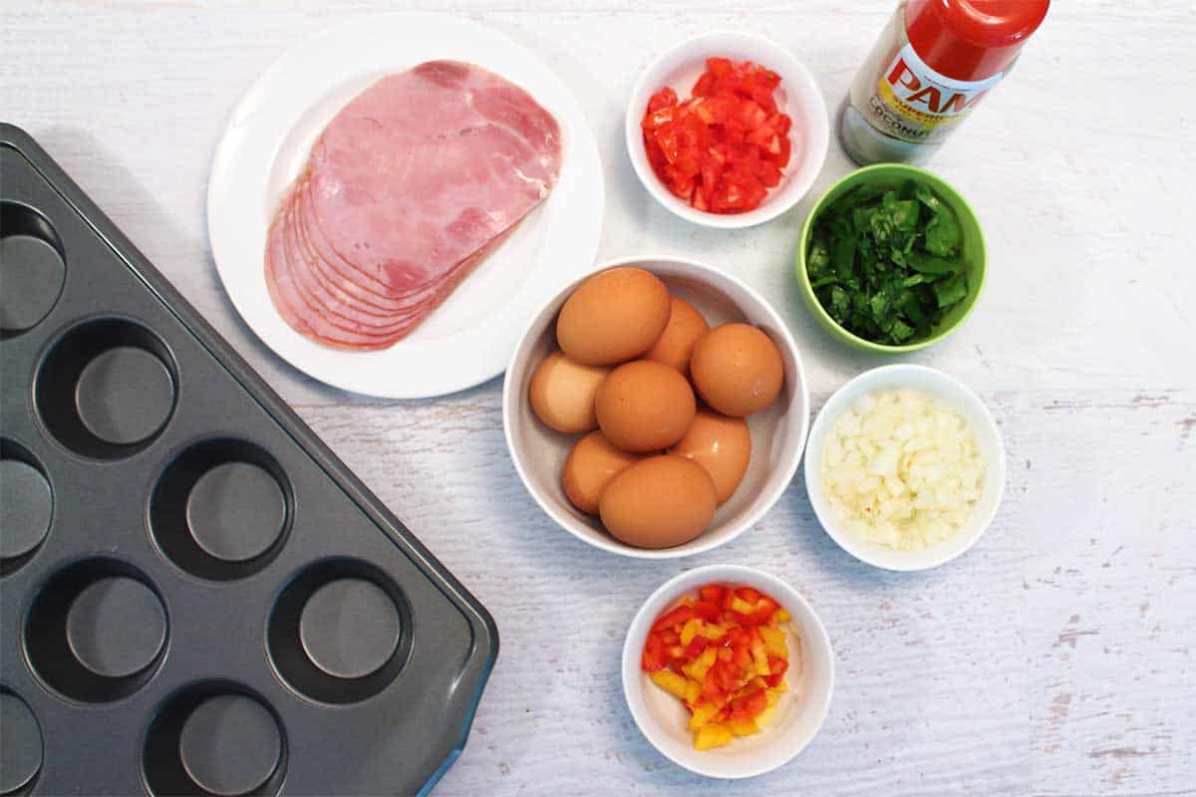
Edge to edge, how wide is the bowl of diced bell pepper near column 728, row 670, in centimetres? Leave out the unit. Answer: 10.1
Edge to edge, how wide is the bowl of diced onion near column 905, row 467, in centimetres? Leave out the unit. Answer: 10.1
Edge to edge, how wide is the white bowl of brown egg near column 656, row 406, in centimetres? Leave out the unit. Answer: 14.3
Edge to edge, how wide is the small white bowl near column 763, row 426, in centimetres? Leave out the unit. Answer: 14.6
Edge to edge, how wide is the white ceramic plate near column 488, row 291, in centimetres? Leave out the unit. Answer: 19.8
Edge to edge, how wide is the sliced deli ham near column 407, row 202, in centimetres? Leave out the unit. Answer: 10.3
